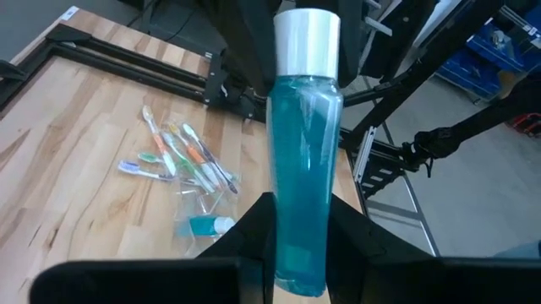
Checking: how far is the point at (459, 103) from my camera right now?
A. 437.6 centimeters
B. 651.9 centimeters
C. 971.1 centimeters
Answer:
A.
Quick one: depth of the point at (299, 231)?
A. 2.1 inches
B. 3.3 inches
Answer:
B.
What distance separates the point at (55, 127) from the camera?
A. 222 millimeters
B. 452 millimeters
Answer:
B.
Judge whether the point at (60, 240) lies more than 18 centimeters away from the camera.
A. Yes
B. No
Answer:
A.
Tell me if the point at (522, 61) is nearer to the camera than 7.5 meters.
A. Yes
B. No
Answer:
A.
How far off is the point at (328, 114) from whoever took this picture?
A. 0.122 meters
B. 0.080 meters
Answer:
B.
